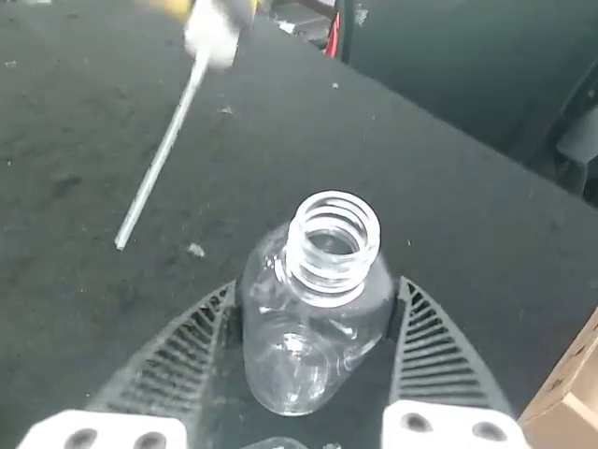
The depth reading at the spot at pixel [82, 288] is 262 mm.
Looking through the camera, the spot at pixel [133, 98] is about 387 mm away.
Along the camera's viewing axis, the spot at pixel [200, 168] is 338 mm out.
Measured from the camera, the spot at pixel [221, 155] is 351 mm away.
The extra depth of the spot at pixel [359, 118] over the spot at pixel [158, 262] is 137 mm.
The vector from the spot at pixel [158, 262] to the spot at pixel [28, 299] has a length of 76 mm.
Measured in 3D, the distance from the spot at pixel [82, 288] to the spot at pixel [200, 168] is 125 mm.
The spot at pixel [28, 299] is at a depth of 252 mm.
